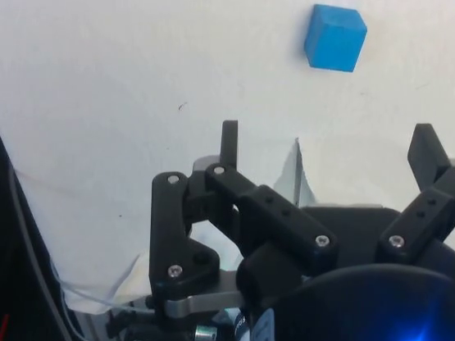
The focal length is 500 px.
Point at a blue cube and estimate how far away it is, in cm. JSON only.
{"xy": [338, 29], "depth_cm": 50.9}
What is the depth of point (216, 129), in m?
0.640
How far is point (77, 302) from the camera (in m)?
0.860
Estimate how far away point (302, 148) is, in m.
0.668
